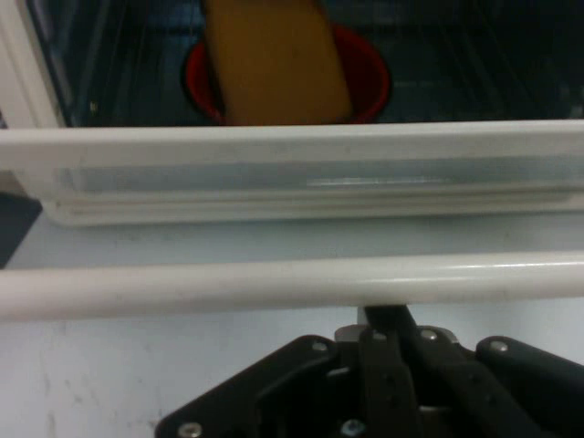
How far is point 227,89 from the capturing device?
42.2 cm

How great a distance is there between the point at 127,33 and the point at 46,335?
12.85 inches

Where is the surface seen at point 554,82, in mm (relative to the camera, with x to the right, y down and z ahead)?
(222, -116, 474)

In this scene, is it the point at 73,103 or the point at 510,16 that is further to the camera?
the point at 510,16

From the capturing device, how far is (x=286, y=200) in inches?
16.30

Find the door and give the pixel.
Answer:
(275, 174)

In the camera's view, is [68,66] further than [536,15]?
No

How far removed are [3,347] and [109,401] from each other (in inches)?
3.52

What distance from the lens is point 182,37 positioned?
2.038ft

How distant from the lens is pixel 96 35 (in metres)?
0.46

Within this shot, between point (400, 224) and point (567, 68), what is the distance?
0.18 meters

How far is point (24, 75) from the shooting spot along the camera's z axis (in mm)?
337

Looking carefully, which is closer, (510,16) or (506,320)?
(506,320)

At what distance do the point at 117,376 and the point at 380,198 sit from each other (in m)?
0.23

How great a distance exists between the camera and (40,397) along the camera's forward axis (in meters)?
0.36

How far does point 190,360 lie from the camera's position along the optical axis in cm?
38.2

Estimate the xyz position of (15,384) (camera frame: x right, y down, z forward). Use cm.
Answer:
(-18.2, 11.0, 36.7)

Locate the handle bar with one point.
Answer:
(275, 284)

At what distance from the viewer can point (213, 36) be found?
16.55 inches
